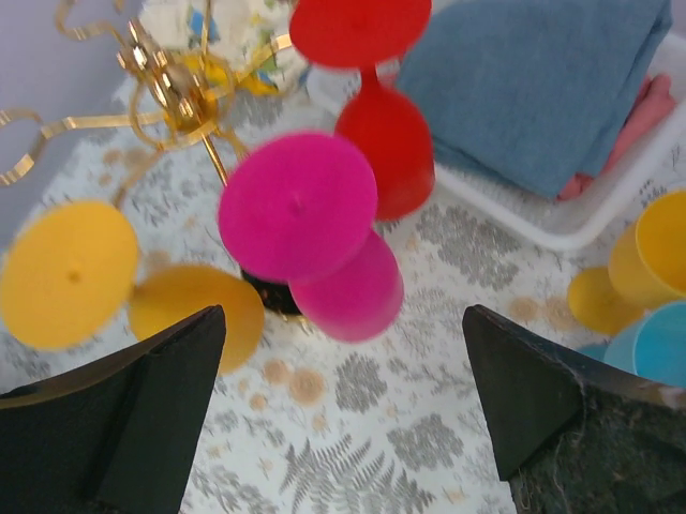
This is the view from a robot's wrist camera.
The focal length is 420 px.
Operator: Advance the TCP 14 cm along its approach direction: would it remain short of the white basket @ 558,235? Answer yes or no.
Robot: yes
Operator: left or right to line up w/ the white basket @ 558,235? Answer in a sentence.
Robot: The lateral correction needed for the white basket @ 558,235 is to the right.
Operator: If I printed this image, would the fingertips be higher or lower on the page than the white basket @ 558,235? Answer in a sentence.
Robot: In the image, the fingertips appear lower than the white basket @ 558,235.
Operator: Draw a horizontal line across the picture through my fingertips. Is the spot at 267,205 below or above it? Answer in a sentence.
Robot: The spot at 267,205 appears above the fingertips in the picture.
